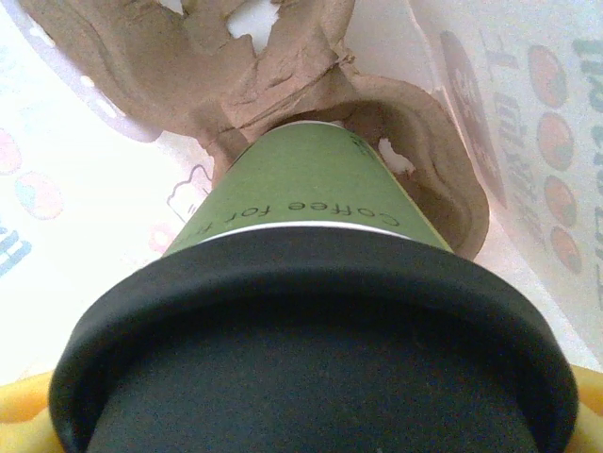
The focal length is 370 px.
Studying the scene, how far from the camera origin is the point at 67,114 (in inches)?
7.48

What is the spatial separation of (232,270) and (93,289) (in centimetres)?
22.5

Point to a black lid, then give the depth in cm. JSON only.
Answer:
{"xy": [311, 378], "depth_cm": 5.5}

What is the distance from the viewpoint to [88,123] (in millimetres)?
192

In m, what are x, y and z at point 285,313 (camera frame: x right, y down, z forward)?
(-0.003, 0.014, 0.062)

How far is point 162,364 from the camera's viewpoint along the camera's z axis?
0.060 meters

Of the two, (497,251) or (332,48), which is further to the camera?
(497,251)

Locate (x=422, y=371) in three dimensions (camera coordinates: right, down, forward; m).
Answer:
(0.019, 0.022, 0.059)

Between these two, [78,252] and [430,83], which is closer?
[430,83]

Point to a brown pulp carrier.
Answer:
(282, 57)

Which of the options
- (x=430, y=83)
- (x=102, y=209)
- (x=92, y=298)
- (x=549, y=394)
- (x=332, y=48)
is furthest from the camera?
(x=92, y=298)

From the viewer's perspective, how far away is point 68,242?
22.6 centimetres

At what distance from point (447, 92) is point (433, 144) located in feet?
0.141

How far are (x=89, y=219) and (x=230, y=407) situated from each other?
8.03 inches

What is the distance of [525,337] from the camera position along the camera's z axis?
0.058 meters

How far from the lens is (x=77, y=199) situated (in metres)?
0.213

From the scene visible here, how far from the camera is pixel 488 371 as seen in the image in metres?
0.064

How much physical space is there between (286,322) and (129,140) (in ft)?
0.562

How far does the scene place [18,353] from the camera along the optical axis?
0.889 ft
